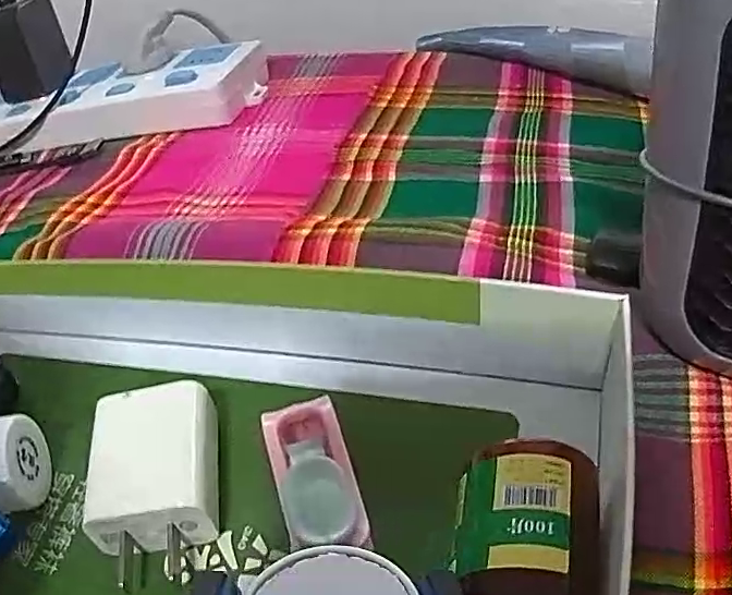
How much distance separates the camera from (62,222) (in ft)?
0.946

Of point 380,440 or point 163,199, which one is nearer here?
point 380,440

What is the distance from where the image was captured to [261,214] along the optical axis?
0.271 meters

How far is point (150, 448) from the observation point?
0.156m

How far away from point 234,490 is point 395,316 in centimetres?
6.3

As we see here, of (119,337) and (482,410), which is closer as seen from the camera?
(482,410)

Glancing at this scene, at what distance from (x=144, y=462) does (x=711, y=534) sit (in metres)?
0.142

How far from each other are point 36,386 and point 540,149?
232 millimetres

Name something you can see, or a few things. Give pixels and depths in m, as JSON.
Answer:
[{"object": "brown bottle", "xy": [526, 533], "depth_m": 0.116}]

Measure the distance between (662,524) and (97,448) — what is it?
5.68 inches

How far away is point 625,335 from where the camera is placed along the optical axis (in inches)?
5.80

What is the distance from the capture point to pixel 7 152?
38.3 cm

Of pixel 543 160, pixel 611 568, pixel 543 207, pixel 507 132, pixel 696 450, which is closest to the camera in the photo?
pixel 611 568

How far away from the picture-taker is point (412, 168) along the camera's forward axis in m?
0.290

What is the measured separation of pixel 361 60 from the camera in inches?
15.92

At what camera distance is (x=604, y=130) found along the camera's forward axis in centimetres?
30.6

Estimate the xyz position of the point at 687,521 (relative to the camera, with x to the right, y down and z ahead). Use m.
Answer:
(0.081, 0.052, 0.146)

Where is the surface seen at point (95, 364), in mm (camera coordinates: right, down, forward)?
(-90, 20, 211)
